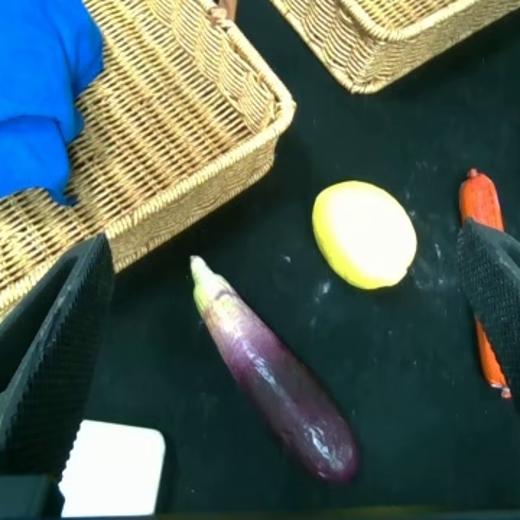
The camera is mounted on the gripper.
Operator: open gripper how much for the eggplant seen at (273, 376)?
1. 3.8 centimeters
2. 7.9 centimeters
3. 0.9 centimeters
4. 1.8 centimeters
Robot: 1
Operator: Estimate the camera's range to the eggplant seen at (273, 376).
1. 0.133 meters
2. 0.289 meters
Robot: 2
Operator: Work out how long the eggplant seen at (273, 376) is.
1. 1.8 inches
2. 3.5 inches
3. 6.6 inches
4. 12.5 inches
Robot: 3
